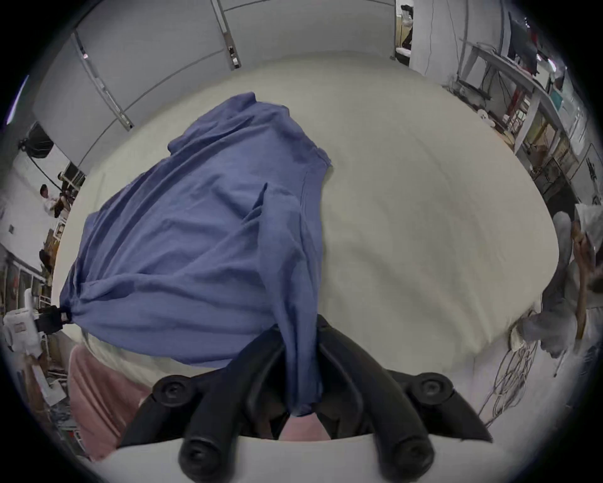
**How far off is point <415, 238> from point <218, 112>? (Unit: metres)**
0.359 m.

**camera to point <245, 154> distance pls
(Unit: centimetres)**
20.0 cm.

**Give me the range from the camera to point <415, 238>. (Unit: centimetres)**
15.0 cm.

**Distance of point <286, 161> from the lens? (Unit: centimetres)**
19.0 cm.

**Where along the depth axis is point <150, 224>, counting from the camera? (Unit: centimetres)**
17.7 cm.

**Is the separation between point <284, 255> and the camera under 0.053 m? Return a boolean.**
False

